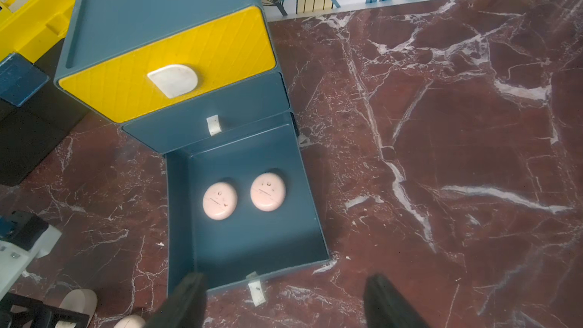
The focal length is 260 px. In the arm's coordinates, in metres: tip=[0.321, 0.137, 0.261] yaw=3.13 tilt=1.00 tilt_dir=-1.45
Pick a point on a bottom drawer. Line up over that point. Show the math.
Bottom drawer: pixel (270, 243)
Where the gripper would land: (325, 295)
Offset right in the picture ~ -0.069 m
Offset up in the picture ~ 0.055 m
Picture right, in the arm's axes = (cos(yaw), sin(yaw)) = (cos(3.13), sin(3.13)) = (-1.000, 0.012)
Picture up, in the arm's axes = (-sin(yaw), cos(yaw)) = (-0.012, -1.000)
Move = offset right * picture right + offset up * picture up = -0.069 * (-1.000, 0.012) + 0.055 * (-0.012, -1.000) = (0.068, -0.056) m
Target = tip + move = (0.321, 0.137) + (0.068, -0.056) = (0.389, 0.081) m
Distance to move = sqrt(0.068**2 + (-0.056)**2) = 0.088 m
Lined up before moving (within 0.02 m)? 0.088 >= 0.02, so no
